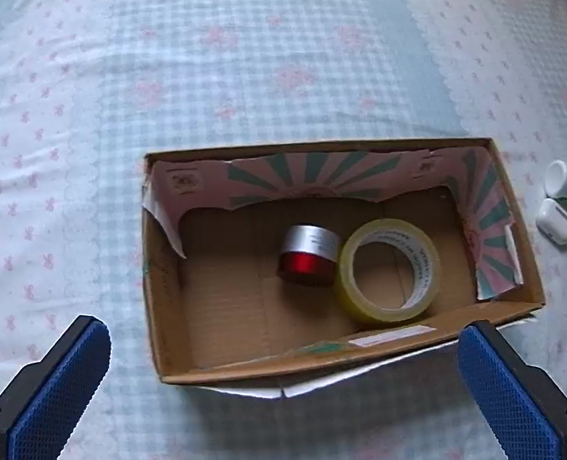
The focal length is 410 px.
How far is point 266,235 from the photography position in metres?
0.39

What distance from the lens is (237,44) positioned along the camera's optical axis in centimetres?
46.6

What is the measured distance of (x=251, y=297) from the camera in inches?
14.68

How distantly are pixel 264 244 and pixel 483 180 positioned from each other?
0.728 feet

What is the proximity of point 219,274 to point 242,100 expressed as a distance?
0.646 feet

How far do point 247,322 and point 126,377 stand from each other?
0.12 meters

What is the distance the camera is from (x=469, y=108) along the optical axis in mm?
475

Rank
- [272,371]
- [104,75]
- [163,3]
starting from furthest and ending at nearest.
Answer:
[163,3] > [104,75] > [272,371]

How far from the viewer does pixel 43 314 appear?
1.131 ft

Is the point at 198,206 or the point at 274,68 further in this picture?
the point at 274,68

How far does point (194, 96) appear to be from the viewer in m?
0.44

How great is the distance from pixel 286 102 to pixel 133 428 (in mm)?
370

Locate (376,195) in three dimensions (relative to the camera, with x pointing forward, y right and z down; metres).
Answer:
(0.403, 0.092, -0.034)

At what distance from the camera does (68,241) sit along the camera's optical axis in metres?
0.37

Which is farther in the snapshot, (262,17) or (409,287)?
(262,17)

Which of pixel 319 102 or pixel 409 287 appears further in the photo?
pixel 319 102

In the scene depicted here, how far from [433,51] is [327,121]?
206mm

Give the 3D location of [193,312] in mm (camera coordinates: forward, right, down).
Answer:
(361, -80, 74)

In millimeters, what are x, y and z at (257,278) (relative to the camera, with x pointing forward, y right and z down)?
(379, -24, 45)

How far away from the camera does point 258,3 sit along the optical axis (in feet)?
1.62

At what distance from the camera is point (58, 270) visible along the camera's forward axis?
0.36 m

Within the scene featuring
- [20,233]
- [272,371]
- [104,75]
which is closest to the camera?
[272,371]

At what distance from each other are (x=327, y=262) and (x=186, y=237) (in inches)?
5.23
